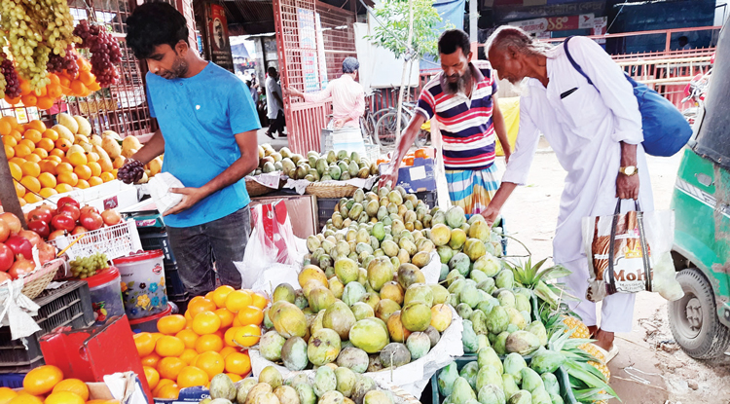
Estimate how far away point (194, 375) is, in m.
1.528
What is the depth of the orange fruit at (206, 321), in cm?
173.2
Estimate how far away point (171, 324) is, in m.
1.808
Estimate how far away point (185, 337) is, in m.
1.738
